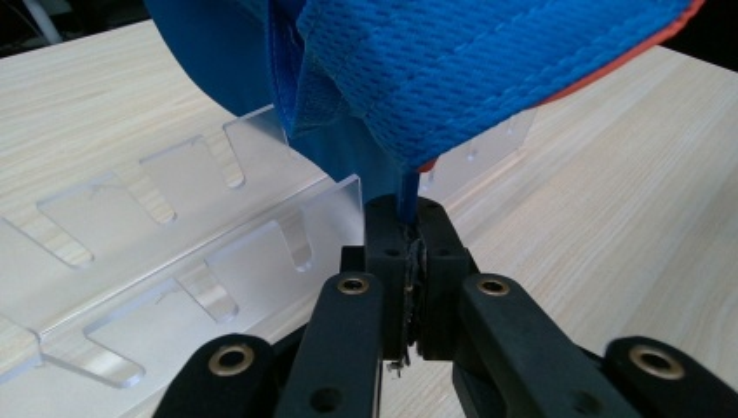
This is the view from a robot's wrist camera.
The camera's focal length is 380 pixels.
Determine whether the spot at pixel (103, 40) is located at a distance greater than 0.2 m from the camera. Answer in JSON.
Answer:
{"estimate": true}
How far away does the spot at pixel (641, 30) sit from the point where this was shot (metres)? Answer in JSON.
Answer:
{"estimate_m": 0.083}
What's the depth to the spot at pixel (152, 136) (metres)? Answer in JSON.
Answer:
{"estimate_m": 0.274}
